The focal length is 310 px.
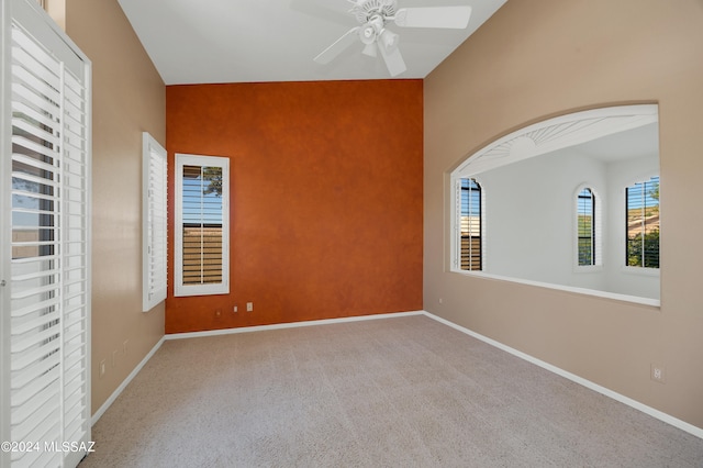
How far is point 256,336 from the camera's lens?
4172 mm

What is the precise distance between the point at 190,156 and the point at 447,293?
404 centimetres

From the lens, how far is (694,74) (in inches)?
82.1

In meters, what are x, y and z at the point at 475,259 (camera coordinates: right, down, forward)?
(2.22, 0.46, 5.64)

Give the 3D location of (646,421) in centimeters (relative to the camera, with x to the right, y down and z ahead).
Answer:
(210, 133, 224)

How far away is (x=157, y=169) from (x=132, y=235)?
1000 millimetres

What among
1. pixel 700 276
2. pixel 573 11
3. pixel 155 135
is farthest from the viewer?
pixel 155 135

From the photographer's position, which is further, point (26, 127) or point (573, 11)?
point (573, 11)

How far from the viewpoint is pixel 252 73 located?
163 inches

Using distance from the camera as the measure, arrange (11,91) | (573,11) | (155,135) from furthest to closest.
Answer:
(155,135) > (573,11) > (11,91)

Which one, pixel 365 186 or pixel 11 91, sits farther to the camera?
pixel 365 186

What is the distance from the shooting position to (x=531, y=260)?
593 cm

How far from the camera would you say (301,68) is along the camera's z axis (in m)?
4.20

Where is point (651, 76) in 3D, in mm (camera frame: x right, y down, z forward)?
(2204, -1156, 2305)

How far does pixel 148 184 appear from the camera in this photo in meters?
3.36

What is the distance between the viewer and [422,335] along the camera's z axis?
4156 millimetres

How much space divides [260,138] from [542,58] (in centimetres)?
346

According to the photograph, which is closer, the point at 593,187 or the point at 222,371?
the point at 222,371

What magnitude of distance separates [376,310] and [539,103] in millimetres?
3471

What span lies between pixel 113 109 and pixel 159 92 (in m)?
1.51

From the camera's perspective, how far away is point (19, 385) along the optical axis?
1.33 metres

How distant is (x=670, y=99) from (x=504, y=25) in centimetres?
203

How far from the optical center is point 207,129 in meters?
4.21
